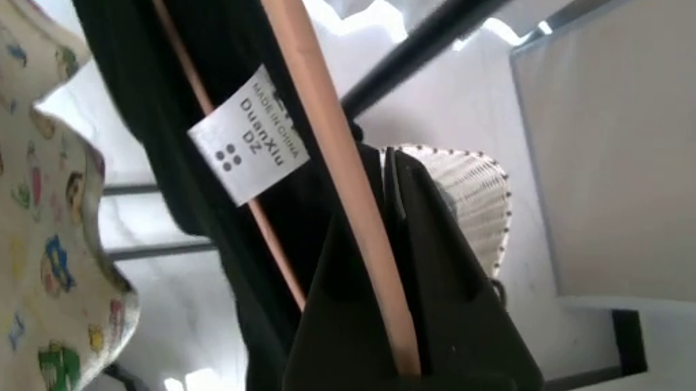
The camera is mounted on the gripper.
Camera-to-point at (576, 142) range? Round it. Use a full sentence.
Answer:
In this image, the depth of the point at (576, 142) is roughly 127 centimetres.
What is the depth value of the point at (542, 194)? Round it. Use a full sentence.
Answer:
The estimated depth of the point at (542, 194) from the camera is 137 centimetres.
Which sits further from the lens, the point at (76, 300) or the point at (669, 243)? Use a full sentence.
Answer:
Between the point at (669, 243) and the point at (76, 300), the greater distance from the camera belongs to the point at (669, 243).
